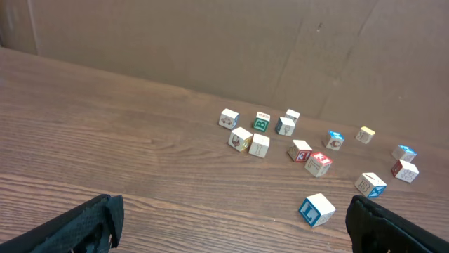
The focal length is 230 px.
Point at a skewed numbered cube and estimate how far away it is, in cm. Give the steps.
Location: (240, 137)
Edge pixels: (231, 133), (248, 144)
Span in the image = √((248 - 231)² + (144 - 133)²) = 20 px
Physical span ≈ 3.7 cm
Depth = focal length × physical span / span in the image = 230 × 3.7 / 20 = 42.5 cm
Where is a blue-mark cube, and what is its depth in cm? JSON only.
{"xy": [404, 154], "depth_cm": 53.2}
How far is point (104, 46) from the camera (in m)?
0.587
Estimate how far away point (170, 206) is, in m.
0.288
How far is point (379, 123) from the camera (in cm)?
66.6
